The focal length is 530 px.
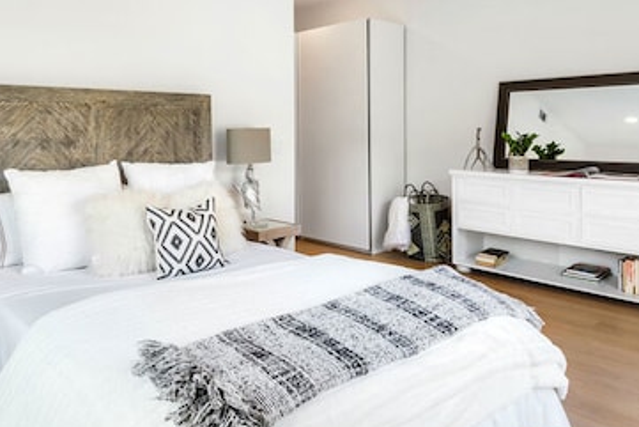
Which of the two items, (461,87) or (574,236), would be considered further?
(461,87)

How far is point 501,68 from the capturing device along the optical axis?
4764mm

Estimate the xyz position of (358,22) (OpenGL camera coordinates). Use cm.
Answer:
(36, 183, -495)

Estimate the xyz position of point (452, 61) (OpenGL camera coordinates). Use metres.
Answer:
(1.23, 1.45, -5.05)

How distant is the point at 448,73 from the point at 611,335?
8.63 ft

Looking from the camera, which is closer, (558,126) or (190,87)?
(190,87)

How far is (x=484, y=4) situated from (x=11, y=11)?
388 centimetres

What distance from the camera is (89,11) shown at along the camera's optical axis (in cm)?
291

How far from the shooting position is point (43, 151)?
9.12ft

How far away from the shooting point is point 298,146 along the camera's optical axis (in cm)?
570

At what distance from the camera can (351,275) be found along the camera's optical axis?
7.66 ft

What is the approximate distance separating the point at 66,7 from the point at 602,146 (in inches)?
153

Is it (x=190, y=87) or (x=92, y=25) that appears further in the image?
(x=190, y=87)

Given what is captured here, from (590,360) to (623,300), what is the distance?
113 cm

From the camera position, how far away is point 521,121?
182 inches

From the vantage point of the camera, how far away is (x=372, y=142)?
5.04 metres

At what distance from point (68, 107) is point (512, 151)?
3.41 metres

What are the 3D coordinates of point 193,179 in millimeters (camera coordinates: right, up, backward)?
(-761, 207, -3126)

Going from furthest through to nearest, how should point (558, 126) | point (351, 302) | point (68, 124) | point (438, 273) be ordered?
point (558, 126) > point (68, 124) > point (438, 273) > point (351, 302)

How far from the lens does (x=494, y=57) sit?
4.79m

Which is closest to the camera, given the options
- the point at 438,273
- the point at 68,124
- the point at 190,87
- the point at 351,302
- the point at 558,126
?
the point at 351,302

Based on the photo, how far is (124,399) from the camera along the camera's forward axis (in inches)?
53.5

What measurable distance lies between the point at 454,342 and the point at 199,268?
1.18 m
